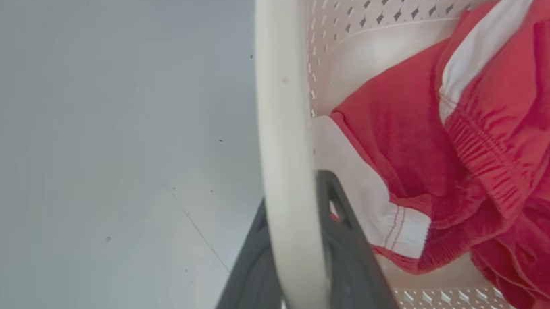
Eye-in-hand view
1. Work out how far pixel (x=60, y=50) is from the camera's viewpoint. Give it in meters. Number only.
0.267
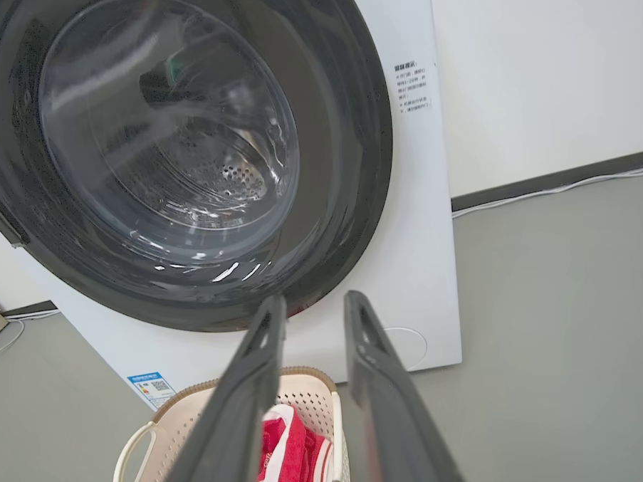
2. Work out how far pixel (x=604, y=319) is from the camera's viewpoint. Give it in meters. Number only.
0.600
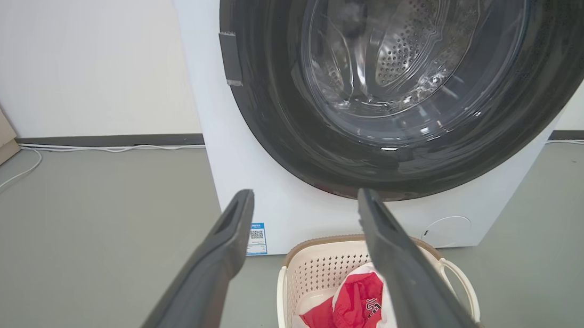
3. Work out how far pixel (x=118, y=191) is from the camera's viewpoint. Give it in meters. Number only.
0.881
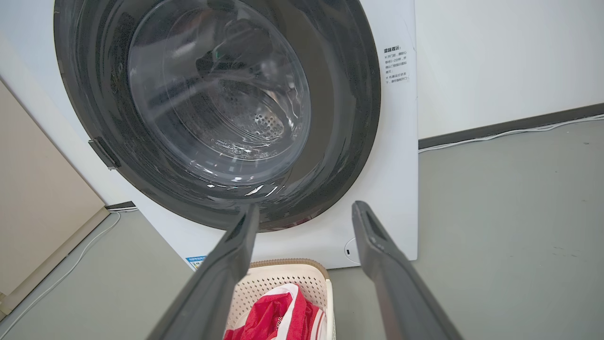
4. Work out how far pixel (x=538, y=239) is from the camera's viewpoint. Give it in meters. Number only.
0.511
